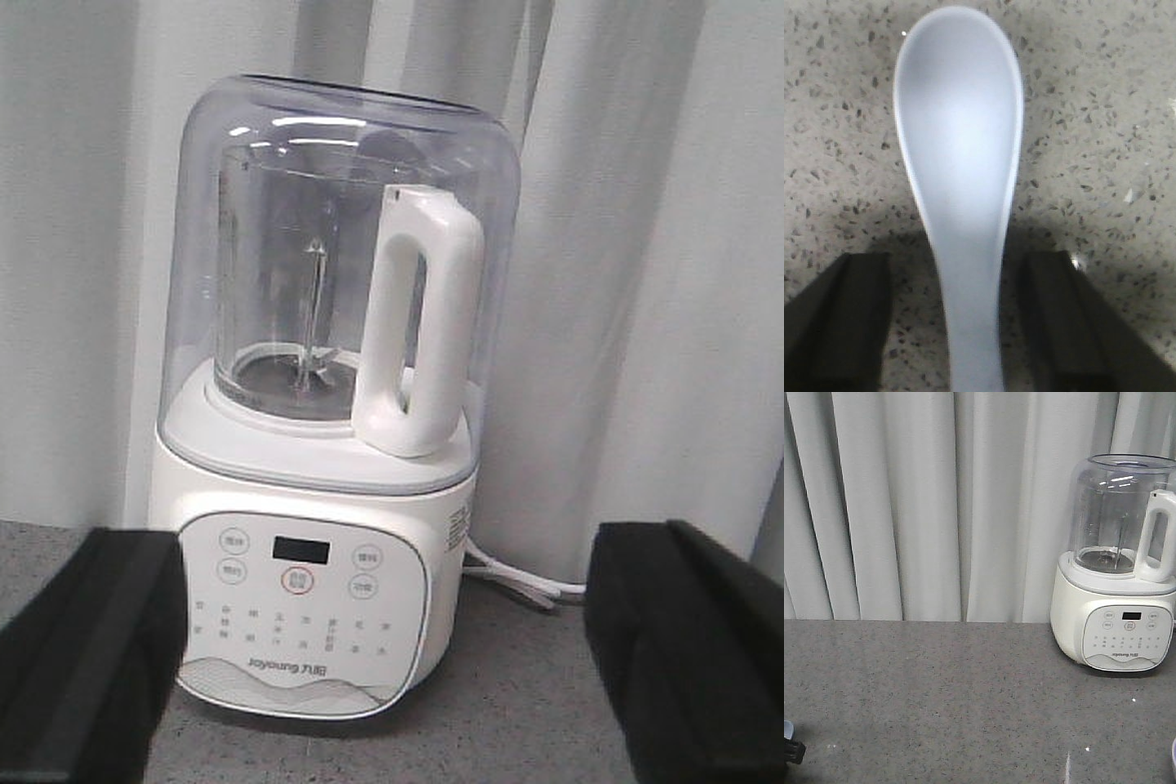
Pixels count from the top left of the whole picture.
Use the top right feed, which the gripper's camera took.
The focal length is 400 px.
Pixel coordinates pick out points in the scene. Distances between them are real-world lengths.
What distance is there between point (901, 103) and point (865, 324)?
0.06 metres

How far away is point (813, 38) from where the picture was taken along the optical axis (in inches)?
5.11

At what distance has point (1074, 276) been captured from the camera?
9.6cm

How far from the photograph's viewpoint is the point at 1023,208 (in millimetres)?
137

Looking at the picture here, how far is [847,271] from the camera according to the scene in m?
0.10

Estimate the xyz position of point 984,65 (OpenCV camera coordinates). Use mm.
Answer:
(1, -35, 107)

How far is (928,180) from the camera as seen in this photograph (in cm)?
11.3

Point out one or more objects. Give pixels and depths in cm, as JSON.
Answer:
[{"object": "spoon", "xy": [960, 139], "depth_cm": 11.0}, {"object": "speckled counter", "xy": [1127, 122], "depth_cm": 13.8}]

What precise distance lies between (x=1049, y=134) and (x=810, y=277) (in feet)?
0.31

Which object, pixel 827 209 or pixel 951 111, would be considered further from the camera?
pixel 827 209

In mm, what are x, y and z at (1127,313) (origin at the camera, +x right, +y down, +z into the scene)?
(49, 39, 141)

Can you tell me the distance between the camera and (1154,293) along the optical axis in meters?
0.14

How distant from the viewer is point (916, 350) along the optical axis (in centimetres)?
13.4

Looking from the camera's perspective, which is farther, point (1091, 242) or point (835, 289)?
point (1091, 242)

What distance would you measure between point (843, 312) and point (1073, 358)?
46 millimetres

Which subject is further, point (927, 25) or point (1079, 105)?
point (1079, 105)

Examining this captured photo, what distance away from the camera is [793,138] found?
131 mm

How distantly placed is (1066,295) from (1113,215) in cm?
5.9
